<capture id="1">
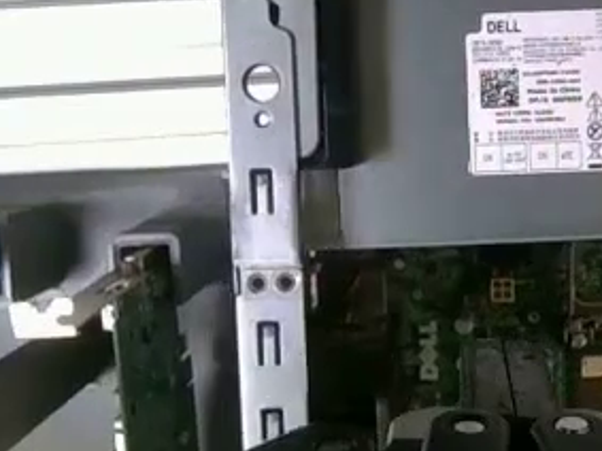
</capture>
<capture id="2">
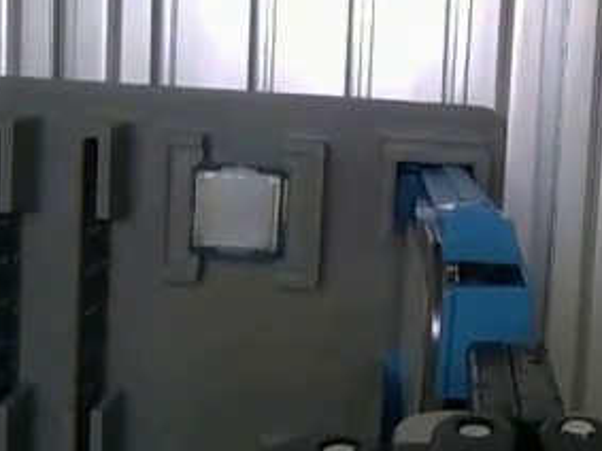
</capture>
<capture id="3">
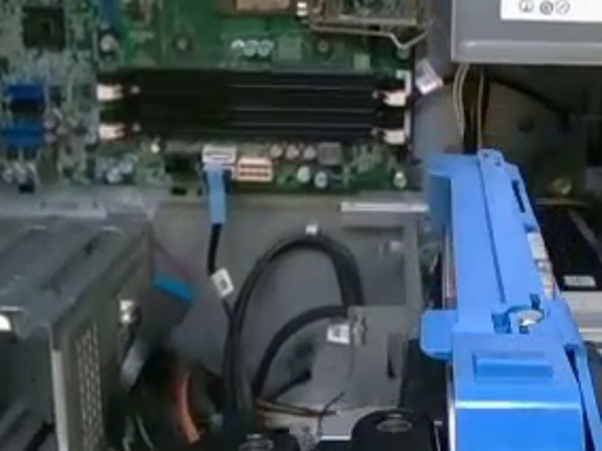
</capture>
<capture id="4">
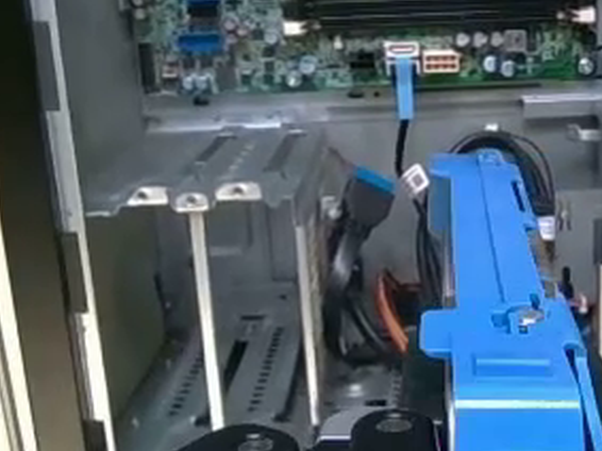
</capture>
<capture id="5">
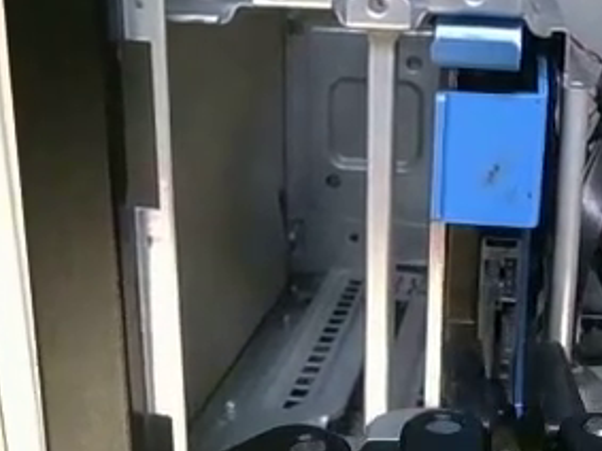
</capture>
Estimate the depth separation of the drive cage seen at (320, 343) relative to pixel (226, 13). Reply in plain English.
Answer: Depth difference is 11.7 cm.
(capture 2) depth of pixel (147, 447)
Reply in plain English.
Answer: 36.7 cm.
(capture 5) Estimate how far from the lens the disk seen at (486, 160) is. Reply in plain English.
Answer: About 16.0 cm.
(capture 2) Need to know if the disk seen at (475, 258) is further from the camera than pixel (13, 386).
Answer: no
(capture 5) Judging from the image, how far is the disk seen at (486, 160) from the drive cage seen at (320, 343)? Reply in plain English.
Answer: About 13.6 cm apart.
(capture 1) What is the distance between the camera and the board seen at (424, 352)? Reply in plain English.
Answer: I'd estimate 37.0 cm.
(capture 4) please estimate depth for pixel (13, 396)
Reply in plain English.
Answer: Looks like 54.7 cm.
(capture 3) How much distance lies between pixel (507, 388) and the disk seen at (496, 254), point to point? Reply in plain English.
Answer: Around 5.8 cm, point to point.
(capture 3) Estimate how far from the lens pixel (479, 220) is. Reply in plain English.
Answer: I'd say 20.1 cm.
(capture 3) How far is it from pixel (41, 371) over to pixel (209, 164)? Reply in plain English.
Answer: The distance is about 17.5 cm.
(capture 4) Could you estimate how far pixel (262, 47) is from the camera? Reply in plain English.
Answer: The camera is 44.7 cm from pixel (262, 47).
